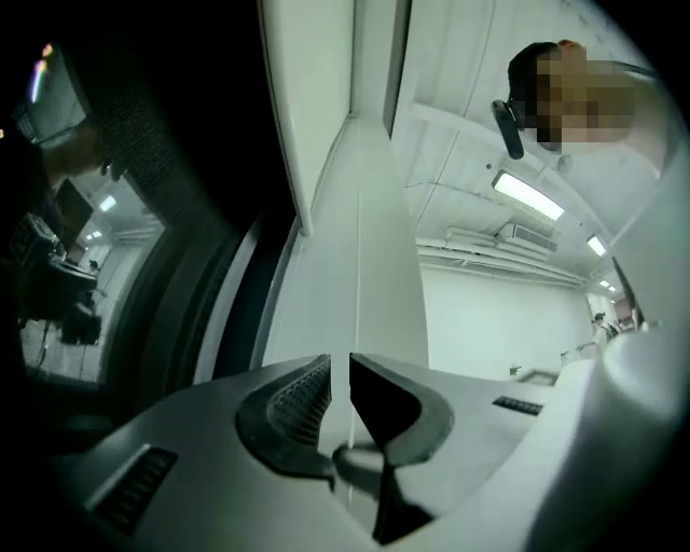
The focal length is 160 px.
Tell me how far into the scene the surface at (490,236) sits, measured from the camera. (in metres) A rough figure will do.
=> About 2.22 metres from the camera.
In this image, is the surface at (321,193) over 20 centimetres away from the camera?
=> yes
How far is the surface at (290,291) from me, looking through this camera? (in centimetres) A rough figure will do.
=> It's 26 centimetres away.
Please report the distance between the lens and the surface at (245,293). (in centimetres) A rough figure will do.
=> The camera is 20 centimetres from the surface at (245,293).
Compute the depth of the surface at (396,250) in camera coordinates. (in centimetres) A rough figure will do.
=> It's about 30 centimetres away.
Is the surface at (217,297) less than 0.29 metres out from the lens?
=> yes
